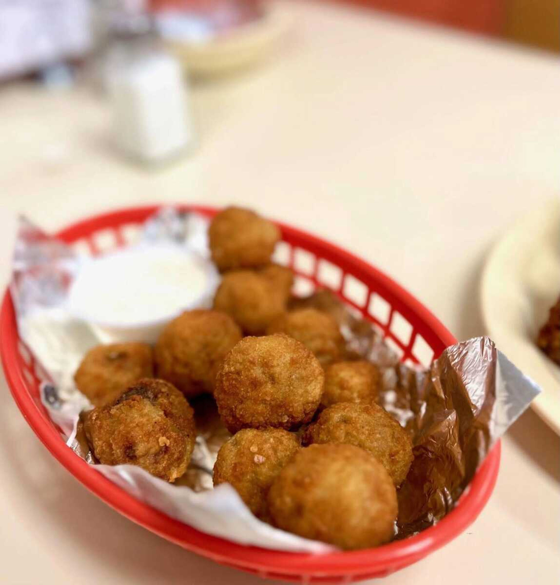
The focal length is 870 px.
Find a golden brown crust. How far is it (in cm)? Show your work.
Position in the image: (335, 496)
Endpoints: (273, 482), (396, 510)
Size in pixels = sqrt((396 - 273)**2 + (510 - 482)**2) = 126 px
True size ~ 4.2 cm
Distance from the camera = focal length * true size / size in pixels = 870 * 4.2 / 126 = 29.0 cm
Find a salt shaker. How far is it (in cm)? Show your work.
Position in the image: (146, 96)
Endpoints: (126, 21), (163, 160)
Size in pixels = sqrt((163 - 126)**2 + (160 - 21)**2) = 144 px
True size ~ 9.1 cm
Distance from the camera = focal length * true size / size in pixels = 870 * 9.1 / 144 = 55.0 cm
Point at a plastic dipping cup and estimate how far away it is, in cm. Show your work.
Position in the image: (141, 291)
Endpoints: (69, 308), (217, 272)
Size in pixels = sqrt((217 - 69)**2 + (308 - 272)**2) = 152 px
True size ~ 7.3 cm
Distance from the camera = focal length * true size / size in pixels = 870 * 7.3 / 152 = 41.8 cm
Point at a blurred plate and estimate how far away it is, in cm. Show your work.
Position in the image: (232, 45)
Endpoints: (182, 62), (288, 26)
Size in pixels = sqrt((288 - 182)**2 + (62 - 26)**2) = 112 px
True size ~ 8.5 cm
Distance from the camera = focal length * true size / size in pixels = 870 * 8.5 / 112 = 66.0 cm
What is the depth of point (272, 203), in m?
0.529
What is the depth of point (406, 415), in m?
0.364
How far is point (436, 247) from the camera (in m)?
0.477
